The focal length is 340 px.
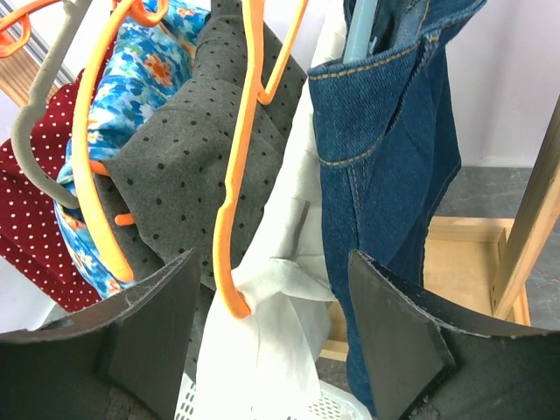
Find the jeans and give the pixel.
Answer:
(385,149)

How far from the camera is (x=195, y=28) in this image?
1.366ft

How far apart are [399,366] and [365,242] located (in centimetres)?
9.8

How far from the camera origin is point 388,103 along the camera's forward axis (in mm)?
149

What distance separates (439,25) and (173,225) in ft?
0.659

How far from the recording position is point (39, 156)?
1.194 ft

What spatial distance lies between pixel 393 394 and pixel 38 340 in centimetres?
8.5

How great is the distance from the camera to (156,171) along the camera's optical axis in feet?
0.797

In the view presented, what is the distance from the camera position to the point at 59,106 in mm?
386

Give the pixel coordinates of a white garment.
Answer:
[289, 297]

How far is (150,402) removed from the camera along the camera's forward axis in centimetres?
8.9

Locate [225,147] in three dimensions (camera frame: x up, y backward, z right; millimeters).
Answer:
(52, -279, -43)

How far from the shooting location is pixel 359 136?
0.149 meters

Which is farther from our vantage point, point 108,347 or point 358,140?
point 358,140

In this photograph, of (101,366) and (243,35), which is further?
(243,35)

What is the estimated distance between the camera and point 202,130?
273 mm

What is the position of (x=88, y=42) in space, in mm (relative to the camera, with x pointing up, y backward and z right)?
(357, -716, -402)

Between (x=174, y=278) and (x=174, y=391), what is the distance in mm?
37

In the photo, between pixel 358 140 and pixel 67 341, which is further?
pixel 358 140
